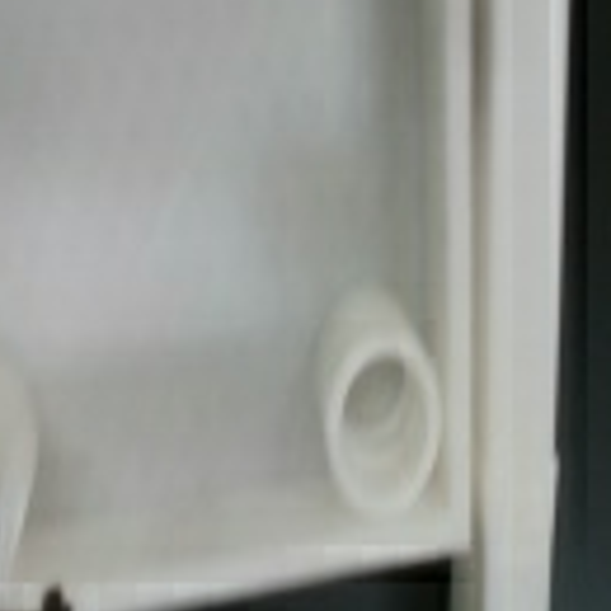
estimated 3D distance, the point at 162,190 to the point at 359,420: 7cm
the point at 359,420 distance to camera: 23cm
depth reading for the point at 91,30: 20cm
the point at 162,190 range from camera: 21cm
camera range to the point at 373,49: 21cm
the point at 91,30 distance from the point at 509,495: 14cm
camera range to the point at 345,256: 22cm
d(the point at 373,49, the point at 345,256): 4cm
